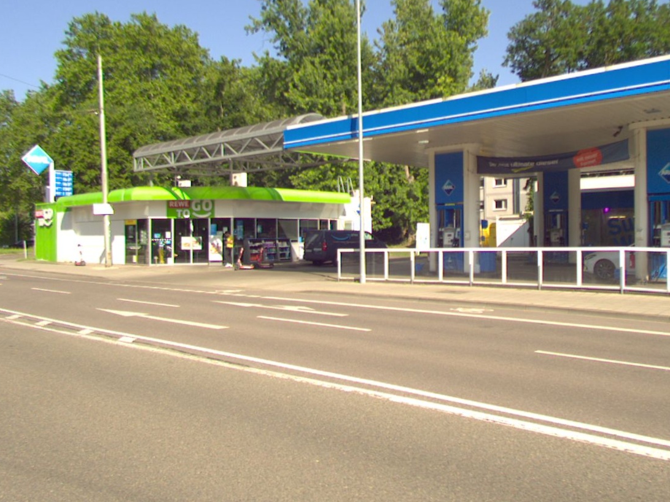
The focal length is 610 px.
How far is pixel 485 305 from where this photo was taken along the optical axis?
1399 centimetres

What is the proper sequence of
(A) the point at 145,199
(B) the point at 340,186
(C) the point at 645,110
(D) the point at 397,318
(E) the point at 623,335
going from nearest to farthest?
(E) the point at 623,335
(D) the point at 397,318
(C) the point at 645,110
(A) the point at 145,199
(B) the point at 340,186

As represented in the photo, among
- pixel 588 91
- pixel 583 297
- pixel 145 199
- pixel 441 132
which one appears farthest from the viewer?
pixel 145 199

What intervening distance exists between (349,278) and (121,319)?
10167mm

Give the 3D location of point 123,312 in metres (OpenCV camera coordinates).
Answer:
(-4.33, 1.23, 12.91)

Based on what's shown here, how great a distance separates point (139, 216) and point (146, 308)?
19969 mm

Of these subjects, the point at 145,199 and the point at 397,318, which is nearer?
the point at 397,318

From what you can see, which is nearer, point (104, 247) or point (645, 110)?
point (645, 110)

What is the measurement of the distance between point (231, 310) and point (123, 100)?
2041 inches

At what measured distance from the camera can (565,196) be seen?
93.0ft

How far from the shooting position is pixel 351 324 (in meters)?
10.7

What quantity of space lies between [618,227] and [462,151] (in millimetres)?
14759

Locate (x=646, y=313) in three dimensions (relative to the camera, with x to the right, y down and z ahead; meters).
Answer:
(6.10, 1.18, 11.70)

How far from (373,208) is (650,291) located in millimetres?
30845

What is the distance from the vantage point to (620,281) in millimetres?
17818

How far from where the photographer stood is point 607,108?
15950 mm

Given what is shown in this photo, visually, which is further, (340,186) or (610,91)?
(340,186)

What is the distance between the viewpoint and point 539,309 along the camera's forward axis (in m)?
13.1

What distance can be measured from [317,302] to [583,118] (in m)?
9.54

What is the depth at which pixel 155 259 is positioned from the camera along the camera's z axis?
31.8 m

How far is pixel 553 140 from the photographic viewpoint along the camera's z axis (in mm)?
21471

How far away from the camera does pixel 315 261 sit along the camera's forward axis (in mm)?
33124

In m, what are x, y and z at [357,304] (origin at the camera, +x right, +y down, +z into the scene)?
(0.54, 1.23, 14.54)
